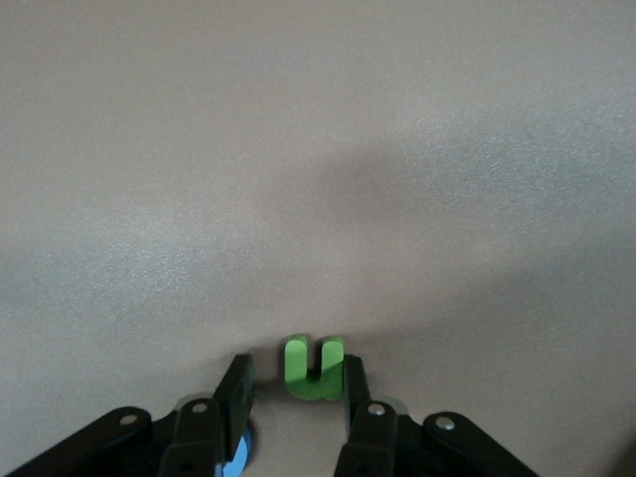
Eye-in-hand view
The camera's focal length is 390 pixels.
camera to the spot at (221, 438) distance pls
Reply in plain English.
I'd estimate 10.4 cm.
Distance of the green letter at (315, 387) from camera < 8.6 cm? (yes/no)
no
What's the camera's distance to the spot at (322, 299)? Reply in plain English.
The spot at (322, 299) sits about 15.7 cm away.
